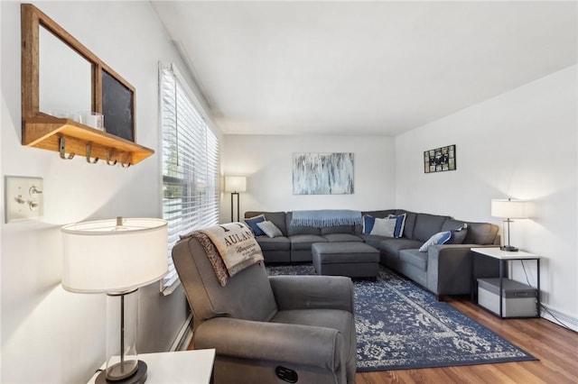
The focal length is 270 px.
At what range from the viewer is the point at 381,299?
3027 mm

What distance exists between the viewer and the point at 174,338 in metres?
2.04

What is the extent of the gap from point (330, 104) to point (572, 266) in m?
2.90

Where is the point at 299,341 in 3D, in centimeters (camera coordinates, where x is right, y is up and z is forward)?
(5, -66, 121)

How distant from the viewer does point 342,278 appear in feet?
6.42

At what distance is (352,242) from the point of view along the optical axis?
418 cm

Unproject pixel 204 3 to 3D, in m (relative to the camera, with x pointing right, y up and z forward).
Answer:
(-0.51, 1.14, 1.65)

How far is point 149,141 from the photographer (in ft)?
5.35

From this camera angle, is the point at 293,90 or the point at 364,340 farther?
the point at 293,90

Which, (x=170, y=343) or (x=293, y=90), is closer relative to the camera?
(x=170, y=343)

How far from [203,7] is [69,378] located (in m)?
1.95

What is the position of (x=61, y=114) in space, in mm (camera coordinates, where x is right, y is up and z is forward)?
(-704, 239, 844)

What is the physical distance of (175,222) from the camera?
2.06m

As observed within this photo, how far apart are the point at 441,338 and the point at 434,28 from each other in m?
2.38

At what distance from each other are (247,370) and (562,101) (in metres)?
3.49

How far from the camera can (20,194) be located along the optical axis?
74 cm

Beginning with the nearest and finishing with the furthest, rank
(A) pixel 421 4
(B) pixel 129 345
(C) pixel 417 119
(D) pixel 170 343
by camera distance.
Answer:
1. (B) pixel 129 345
2. (A) pixel 421 4
3. (D) pixel 170 343
4. (C) pixel 417 119

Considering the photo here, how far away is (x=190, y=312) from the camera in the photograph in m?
2.53

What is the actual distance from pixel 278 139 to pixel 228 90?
7.87 ft

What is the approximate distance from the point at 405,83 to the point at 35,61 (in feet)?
9.60

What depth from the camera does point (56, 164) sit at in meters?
0.88

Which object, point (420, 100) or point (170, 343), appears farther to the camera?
point (420, 100)

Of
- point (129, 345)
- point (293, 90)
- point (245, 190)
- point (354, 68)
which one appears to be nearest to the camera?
point (129, 345)
